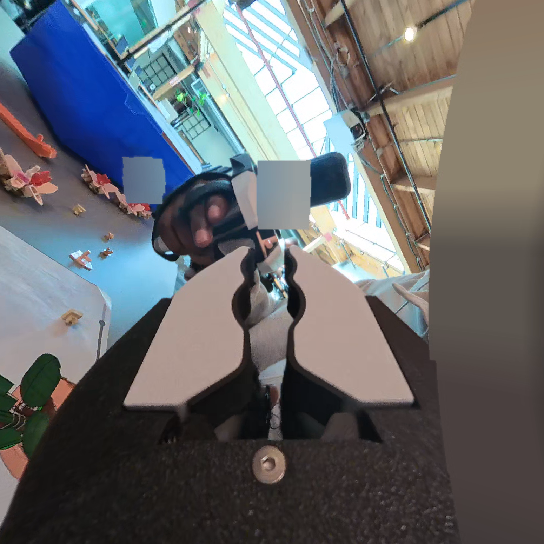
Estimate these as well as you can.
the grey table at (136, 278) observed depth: 31cm
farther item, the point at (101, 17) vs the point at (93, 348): The point at (101, 17)
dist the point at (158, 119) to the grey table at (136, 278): 270cm
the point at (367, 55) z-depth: 373cm
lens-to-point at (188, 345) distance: 8cm
